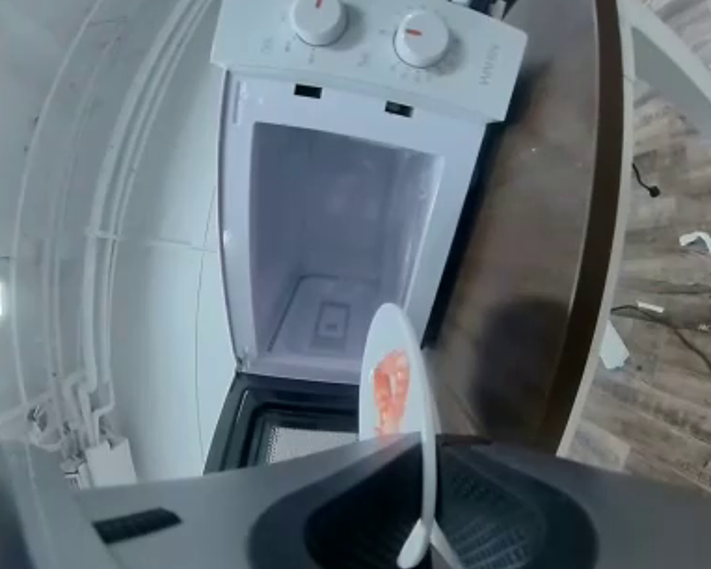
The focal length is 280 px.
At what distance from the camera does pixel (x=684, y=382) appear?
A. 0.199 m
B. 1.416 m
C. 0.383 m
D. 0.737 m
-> C.
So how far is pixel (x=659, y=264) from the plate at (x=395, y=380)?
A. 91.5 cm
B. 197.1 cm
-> A.
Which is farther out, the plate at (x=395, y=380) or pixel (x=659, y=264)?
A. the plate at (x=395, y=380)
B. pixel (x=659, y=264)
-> B.
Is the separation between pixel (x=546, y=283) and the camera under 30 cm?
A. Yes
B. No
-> A.
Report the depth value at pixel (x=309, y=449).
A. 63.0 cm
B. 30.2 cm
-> B.
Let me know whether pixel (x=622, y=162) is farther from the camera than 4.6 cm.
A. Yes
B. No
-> A.
